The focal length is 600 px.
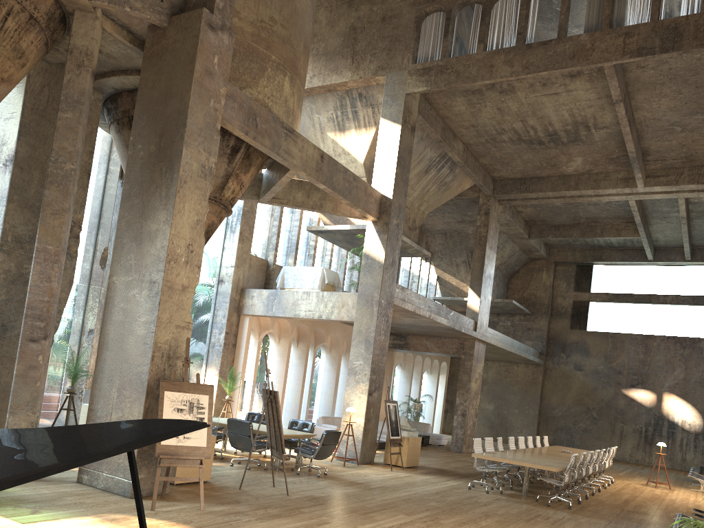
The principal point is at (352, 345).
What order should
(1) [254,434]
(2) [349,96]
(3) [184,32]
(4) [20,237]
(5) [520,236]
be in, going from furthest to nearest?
1. (5) [520,236]
2. (2) [349,96]
3. (1) [254,434]
4. (4) [20,237]
5. (3) [184,32]

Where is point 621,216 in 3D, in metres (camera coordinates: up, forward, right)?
(4.87, 22.72, 10.12)

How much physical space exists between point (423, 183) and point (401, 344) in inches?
228

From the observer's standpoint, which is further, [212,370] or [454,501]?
[212,370]

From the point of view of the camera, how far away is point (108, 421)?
796cm

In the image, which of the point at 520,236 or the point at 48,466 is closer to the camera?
the point at 48,466

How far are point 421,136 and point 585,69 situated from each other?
16.2 feet

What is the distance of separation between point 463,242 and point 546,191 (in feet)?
21.3

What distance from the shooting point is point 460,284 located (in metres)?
27.7

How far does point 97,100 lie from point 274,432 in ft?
22.0

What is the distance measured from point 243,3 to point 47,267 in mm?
5756

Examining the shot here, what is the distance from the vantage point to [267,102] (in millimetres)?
10681

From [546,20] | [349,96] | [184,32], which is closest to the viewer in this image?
[184,32]

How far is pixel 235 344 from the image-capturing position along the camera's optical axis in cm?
1666

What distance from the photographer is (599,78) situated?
13.7 m

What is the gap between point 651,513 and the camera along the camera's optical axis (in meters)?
12.0

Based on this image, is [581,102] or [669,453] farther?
[669,453]

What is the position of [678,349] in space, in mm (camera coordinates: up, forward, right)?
(-165, 25657, 13882)

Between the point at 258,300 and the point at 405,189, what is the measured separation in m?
4.91

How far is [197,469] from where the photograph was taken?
909 centimetres

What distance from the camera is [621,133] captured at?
53.1 ft

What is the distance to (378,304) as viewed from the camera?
14.0 meters

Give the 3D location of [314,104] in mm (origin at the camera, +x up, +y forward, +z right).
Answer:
(6527, 16374, -1015)
